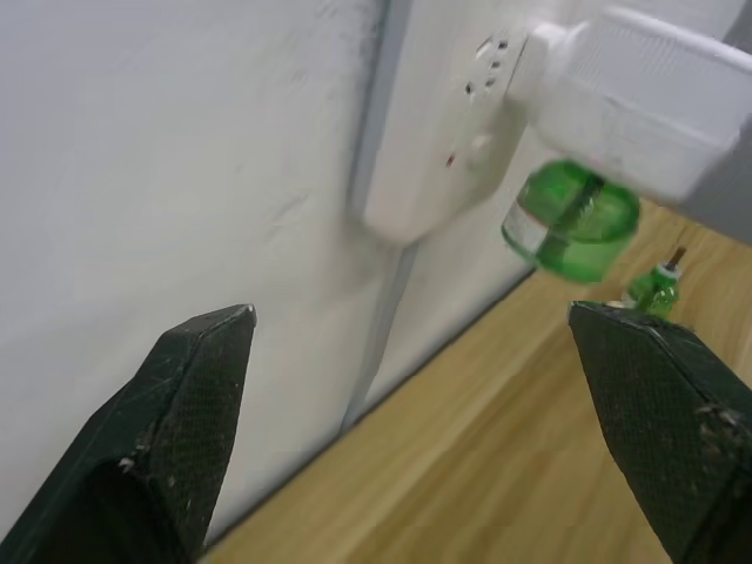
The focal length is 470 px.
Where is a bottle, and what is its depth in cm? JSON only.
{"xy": [570, 222], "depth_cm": 15.4}
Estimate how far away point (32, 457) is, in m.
0.135
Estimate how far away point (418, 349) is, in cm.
34.8
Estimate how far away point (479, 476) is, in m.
0.303
